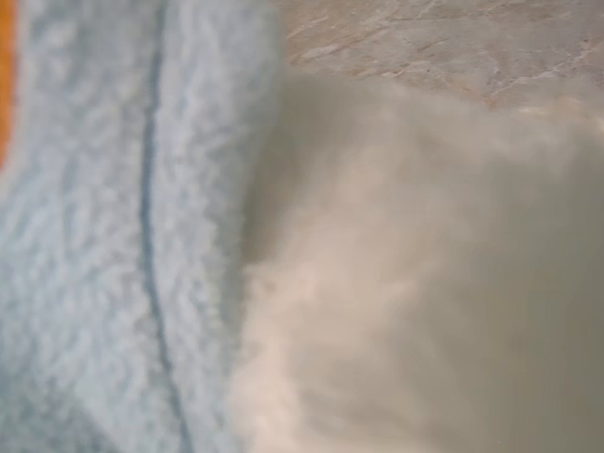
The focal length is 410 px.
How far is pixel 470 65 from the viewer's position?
1.111 feet

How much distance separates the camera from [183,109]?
57 millimetres

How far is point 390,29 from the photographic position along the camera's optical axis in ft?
1.262

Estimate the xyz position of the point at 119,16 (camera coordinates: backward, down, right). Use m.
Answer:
(-0.056, -0.026, -0.025)

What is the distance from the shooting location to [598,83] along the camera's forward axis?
1.014ft

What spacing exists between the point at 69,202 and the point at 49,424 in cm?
3.0

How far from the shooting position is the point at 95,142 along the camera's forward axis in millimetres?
54

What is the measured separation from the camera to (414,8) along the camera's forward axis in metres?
0.400

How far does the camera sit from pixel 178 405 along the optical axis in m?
0.058

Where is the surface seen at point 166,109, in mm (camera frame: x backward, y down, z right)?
(-56, -15, -19)

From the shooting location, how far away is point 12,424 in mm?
53

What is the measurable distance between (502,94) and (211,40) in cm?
30.5

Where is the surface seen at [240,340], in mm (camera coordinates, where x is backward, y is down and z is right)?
(-64, 17, -10)

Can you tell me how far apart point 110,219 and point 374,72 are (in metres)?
0.326

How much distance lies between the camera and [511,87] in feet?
1.038
